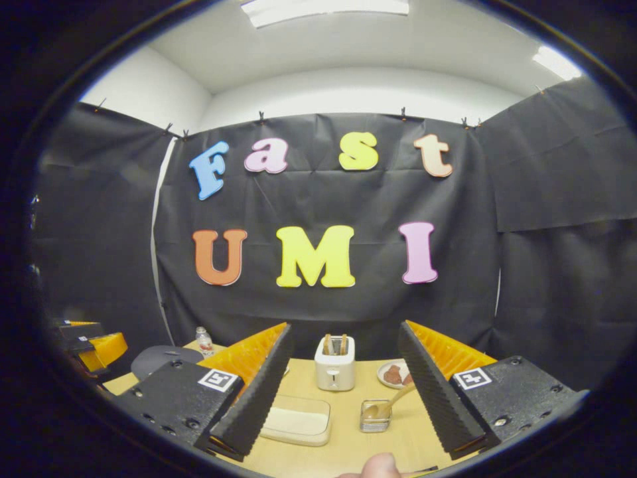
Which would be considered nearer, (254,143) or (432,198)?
(432,198)

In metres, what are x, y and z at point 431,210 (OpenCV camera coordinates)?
(0.542, -0.159, 0.919)

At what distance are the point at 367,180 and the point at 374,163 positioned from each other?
0.415ft

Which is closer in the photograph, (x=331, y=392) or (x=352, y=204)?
(x=331, y=392)

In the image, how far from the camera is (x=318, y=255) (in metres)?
0.974

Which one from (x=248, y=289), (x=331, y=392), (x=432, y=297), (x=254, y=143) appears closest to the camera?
(x=331, y=392)

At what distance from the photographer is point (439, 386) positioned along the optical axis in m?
0.058

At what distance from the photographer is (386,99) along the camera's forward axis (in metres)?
1.164

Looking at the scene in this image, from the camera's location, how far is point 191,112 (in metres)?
1.308

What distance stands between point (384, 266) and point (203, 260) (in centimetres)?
89.8

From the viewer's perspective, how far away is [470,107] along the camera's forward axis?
1.054 m

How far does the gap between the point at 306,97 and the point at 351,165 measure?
82.9cm

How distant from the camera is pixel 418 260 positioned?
89.1 cm

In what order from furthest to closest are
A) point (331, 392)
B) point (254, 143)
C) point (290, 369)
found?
1. point (254, 143)
2. point (290, 369)
3. point (331, 392)

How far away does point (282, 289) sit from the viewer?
0.960 m

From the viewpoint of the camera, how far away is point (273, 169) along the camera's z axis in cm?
106.1

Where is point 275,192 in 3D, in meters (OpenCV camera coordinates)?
(-0.220, -0.267, 1.043)

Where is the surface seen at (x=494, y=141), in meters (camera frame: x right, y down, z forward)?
(0.965, -0.643, 0.762)

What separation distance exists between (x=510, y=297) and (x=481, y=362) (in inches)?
41.23

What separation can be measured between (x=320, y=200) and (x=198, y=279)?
0.781 m

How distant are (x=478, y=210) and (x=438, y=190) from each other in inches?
9.89

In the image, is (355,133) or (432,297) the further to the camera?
(355,133)

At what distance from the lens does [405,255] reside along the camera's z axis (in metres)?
0.909
